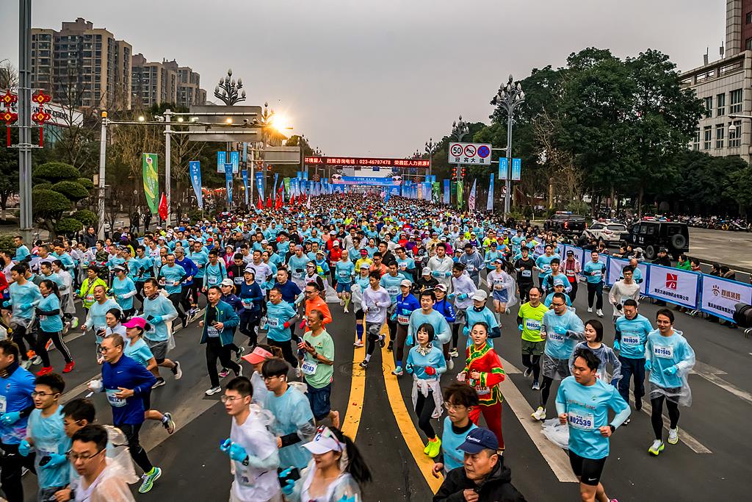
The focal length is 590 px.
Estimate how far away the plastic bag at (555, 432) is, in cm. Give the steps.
Edge pixels: (557, 418), (557, 445)
Physical size: about 23.9 cm
Size in the image = 445 - 418 = 27 px
Distance from the camera = focal length * physical size / size in the image = 590 * 23.9 / 27 = 522.3 cm
